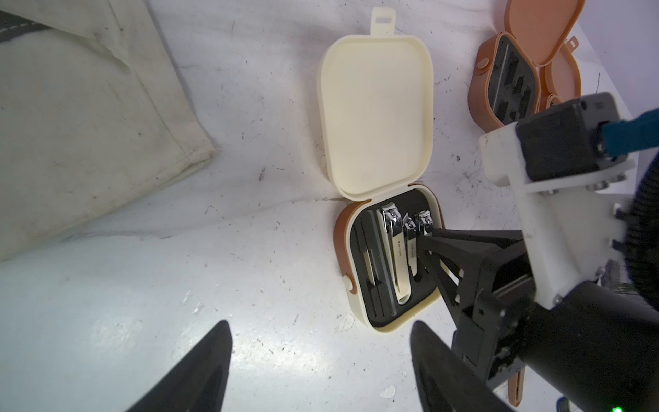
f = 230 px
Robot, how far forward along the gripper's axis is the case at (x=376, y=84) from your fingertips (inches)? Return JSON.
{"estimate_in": 5.3}

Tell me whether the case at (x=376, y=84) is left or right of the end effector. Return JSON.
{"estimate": "right"}

